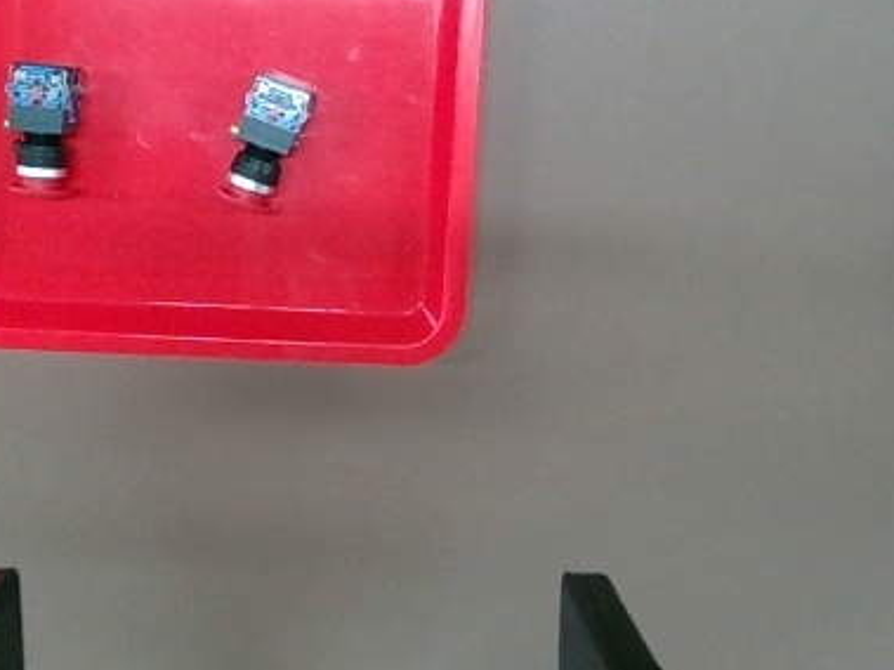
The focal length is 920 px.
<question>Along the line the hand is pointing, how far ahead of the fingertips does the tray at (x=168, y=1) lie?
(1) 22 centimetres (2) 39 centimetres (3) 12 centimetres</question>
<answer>2</answer>
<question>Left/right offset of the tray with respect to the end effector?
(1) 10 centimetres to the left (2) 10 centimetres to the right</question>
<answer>1</answer>
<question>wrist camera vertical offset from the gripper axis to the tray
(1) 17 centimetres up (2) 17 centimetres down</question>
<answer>1</answer>
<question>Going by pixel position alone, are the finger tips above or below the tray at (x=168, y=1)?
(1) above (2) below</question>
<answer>2</answer>
